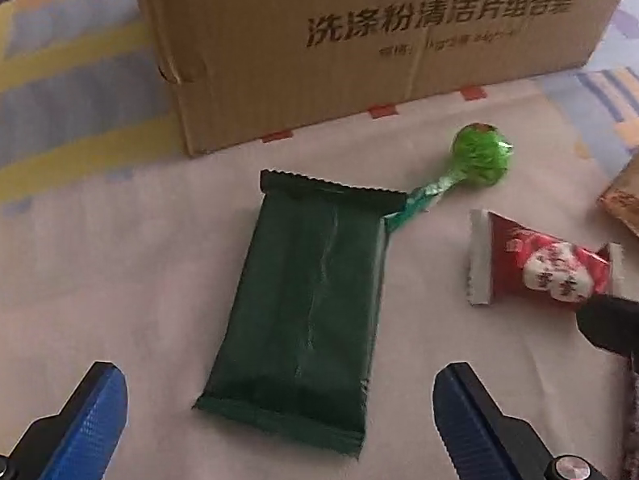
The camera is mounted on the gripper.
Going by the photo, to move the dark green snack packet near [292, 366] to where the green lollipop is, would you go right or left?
right
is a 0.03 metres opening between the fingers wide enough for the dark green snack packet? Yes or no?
no
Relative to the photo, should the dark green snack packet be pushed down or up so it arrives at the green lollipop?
up
